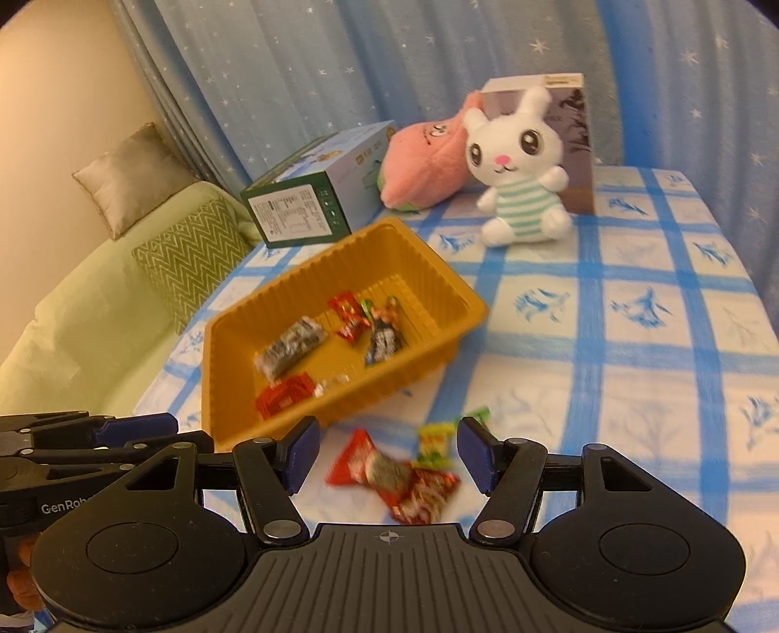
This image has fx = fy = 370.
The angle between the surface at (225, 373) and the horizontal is 76°.
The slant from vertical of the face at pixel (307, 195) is 4°.
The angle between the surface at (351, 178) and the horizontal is 88°.
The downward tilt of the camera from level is 40°.
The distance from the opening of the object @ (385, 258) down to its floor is 6.6 centimeters.
